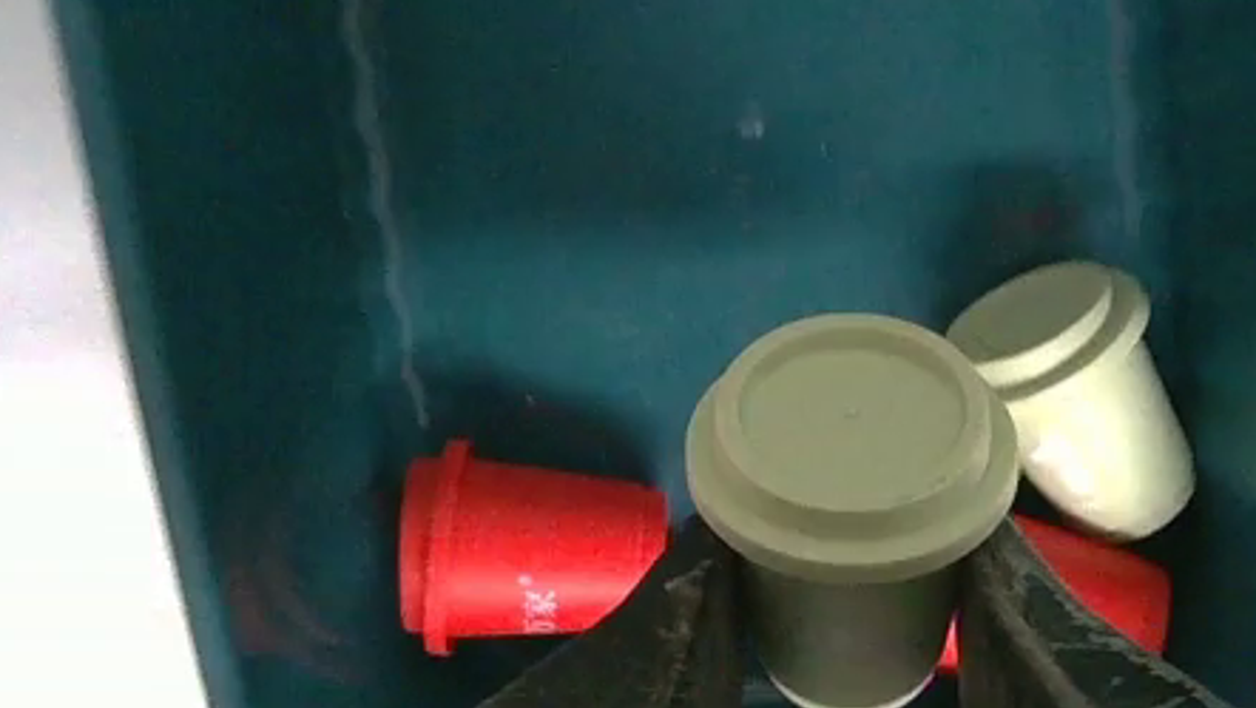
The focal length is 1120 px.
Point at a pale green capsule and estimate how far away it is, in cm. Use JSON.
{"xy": [845, 484], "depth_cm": 10.9}
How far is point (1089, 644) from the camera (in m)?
0.094
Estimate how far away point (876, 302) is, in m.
0.205
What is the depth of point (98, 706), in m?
0.222
